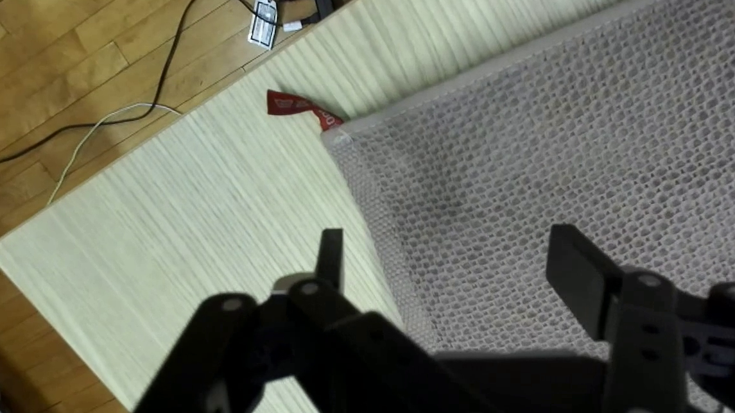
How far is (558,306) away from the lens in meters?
0.26

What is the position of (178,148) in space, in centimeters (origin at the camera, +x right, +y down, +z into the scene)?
(-10.4, -3.2, 25.7)

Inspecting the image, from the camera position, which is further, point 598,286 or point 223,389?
point 598,286

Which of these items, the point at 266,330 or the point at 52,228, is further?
the point at 52,228

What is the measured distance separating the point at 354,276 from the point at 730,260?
199 mm

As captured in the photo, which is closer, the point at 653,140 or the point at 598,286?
the point at 598,286

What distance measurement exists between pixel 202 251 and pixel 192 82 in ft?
2.65

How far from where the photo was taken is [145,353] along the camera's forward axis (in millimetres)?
300

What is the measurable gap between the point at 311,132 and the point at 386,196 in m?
0.05

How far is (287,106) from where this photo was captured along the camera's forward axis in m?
0.24

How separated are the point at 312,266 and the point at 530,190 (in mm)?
129

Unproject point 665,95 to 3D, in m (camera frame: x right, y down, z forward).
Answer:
(0.144, -0.053, 0.228)

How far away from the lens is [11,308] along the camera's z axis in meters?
1.14

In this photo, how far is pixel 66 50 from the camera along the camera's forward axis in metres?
0.97

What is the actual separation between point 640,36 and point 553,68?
1.65 inches

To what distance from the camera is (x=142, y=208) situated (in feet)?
0.88

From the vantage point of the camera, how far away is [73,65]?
0.98m

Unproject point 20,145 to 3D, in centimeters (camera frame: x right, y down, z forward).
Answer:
(-78.1, -13.8, 104.2)

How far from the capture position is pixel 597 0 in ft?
0.74

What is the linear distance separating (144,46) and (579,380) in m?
1.07

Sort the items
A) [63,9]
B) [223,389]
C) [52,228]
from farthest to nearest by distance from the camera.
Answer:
[63,9] → [52,228] → [223,389]

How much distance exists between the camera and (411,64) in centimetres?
23.8

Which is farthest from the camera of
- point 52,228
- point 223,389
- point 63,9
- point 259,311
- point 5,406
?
point 5,406
